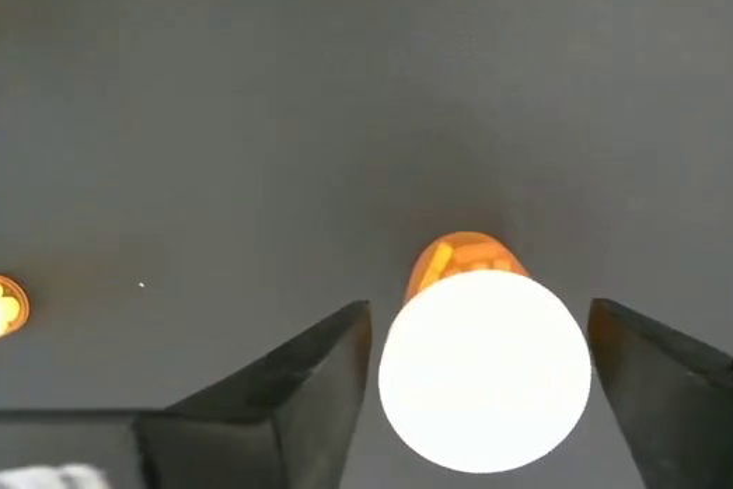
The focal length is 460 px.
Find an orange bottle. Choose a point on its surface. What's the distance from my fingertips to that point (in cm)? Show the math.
Where the fingertips would meet: pixel (479, 316), depth: about 10.9 cm
Orange bottle: pixel (485, 352), depth: about 9.5 cm
Ahead = object depth - fingertip depth = 9.5 - 10.9 = -1.4 cm
Right of the fingertips: about 0.0 cm
Down from the fingertips: about 0.5 cm
Distance = sqrt(ahead^2 + right^2 + down^2) = sqrt((-1.4)^2 + 0.0^2 + 0.5^2) = 1.5 cm
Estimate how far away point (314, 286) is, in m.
0.159
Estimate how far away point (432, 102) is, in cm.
14.6
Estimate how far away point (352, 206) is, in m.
0.153
